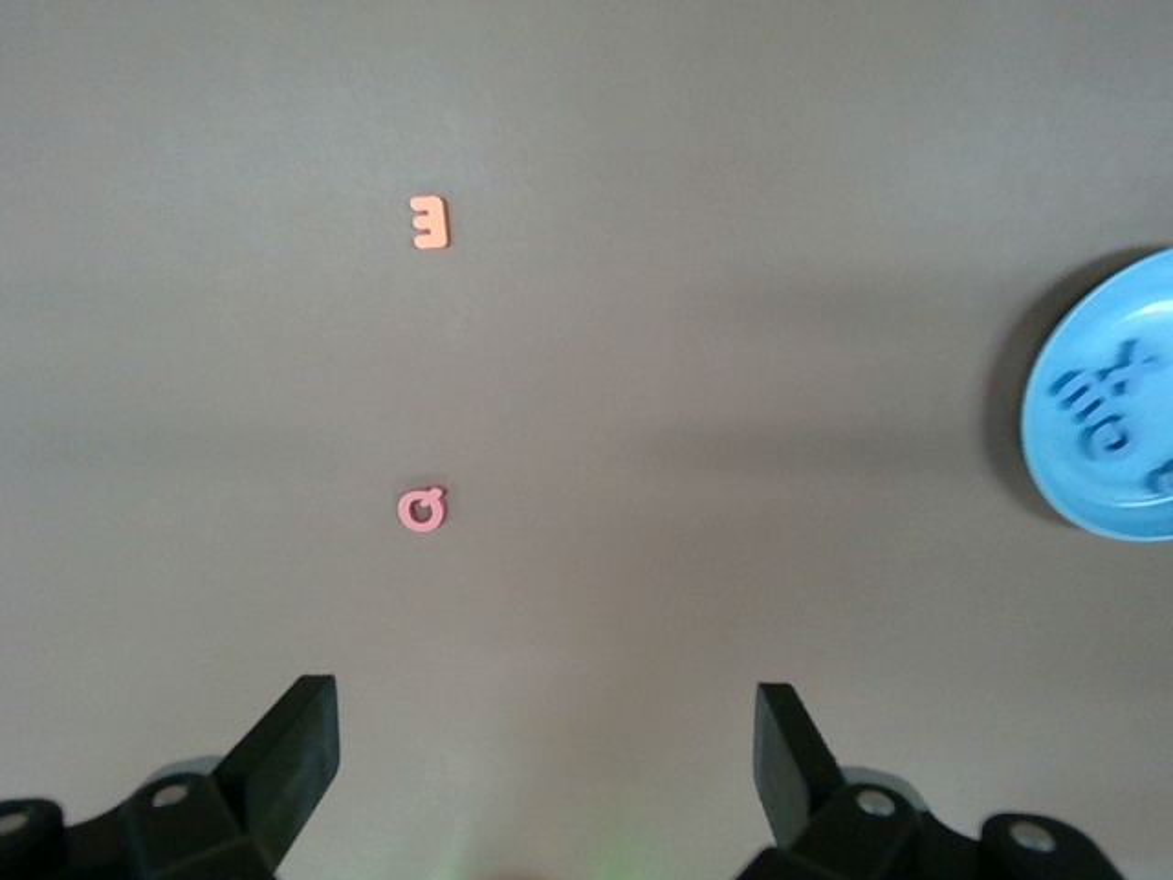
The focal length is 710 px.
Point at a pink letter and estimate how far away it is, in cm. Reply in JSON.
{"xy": [424, 508], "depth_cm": 52.0}
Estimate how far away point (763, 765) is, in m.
0.14
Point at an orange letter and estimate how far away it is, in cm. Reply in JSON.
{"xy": [431, 224], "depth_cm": 45.6}
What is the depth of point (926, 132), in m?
0.43
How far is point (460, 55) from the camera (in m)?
0.43
